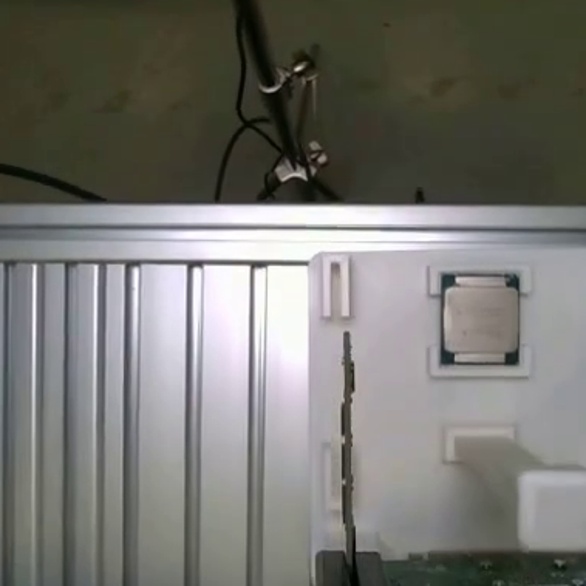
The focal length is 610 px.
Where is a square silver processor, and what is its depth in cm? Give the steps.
Position in the image: (480, 303)
Opposite edges: (480, 275), (480, 362)
Size in the image = 362 - 275 = 87 px
Actual size: about 4.9 cm
Depth = focal length * actual size / size in the image = 610 * 4.9 / 87 = 34.4 cm
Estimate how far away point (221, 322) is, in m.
0.376
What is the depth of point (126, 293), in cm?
37.9
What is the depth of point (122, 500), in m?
0.378
